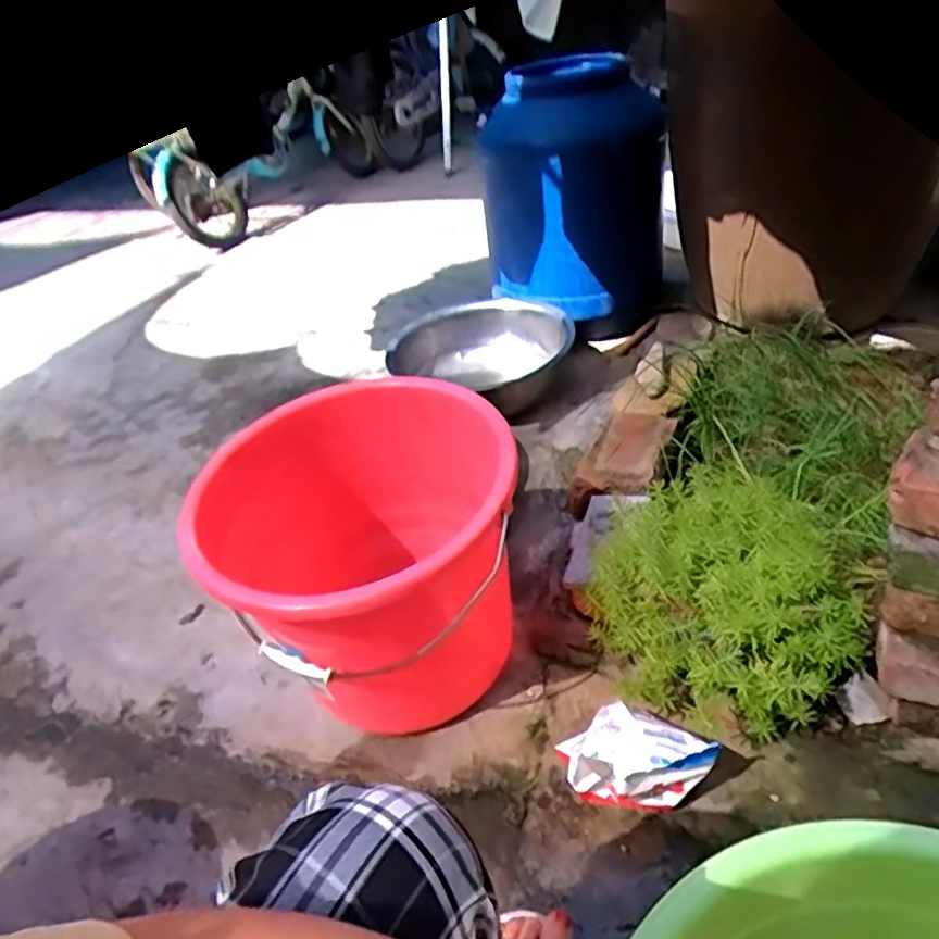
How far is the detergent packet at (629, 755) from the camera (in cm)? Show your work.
Endpoints: (566, 740), (691, 792)
True size ≈ 14.1 cm
Size in the image = √((691 - 566)² + (792 - 740)²) = 135 px
Focal length ≈ 690 px
Distance = focal length · true size / size in the image = 690 · 14.1 / 135 = 72.1 cm
